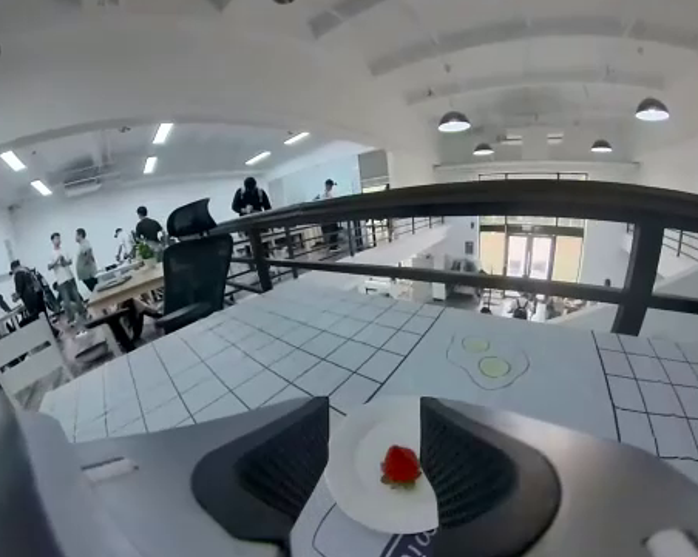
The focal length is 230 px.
How far back from the lens is the spot at pixel [182, 232]? A rough figure will do. Use a full sentence.

The range from the camera to the spot at pixel [182, 232] is 1.2 m.

Estimate depth: the spot at pixel [340, 323]. A rough figure will do. Use a full sentence.

From the lens, the spot at pixel [340, 323] is about 0.5 m away.

Tell me the distance from the camera to the spot at pixel [190, 276]. A rough figure will do. Use a full sentence.

The spot at pixel [190, 276] sits 1.2 m from the camera.

From the viewpoint of this shot, is the spot at pixel [304, 84] under 2 m away? Reply YES or NO.

NO

Quick one: depth of the spot at pixel [346, 107]? A rough figure will do. Use a full sentence.

From the viewpoint of this photo, the spot at pixel [346, 107] is 3.5 m away.

Estimate the camera's range to the spot at pixel [288, 99]. A rough figure will do. Use a full sentence.

The estimated depth of the spot at pixel [288, 99] from the camera is 2.7 m.

How far away does the spot at pixel [283, 114] sit from the point where this was shot? A rough figure will do. Use a full sentence.

The estimated depth of the spot at pixel [283, 114] from the camera is 2.7 m.

